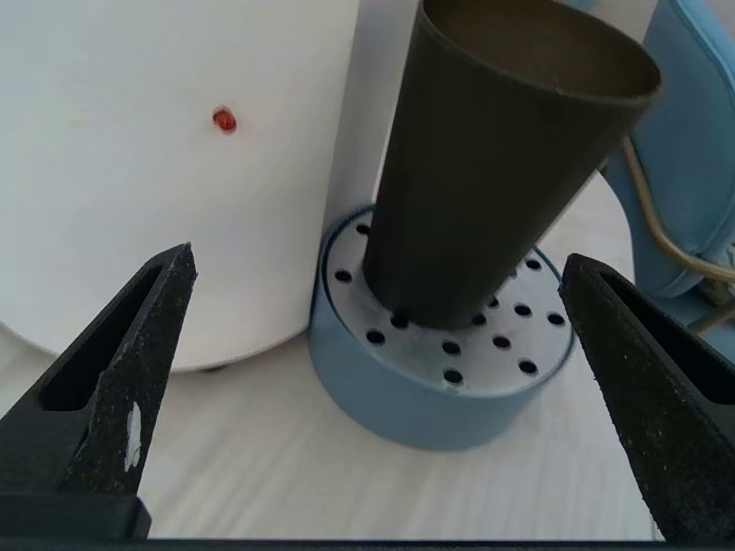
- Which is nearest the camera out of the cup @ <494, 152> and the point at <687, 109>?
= cup @ <494, 152>
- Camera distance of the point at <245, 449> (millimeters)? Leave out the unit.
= 209
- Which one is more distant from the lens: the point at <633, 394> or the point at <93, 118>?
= point at <93, 118>
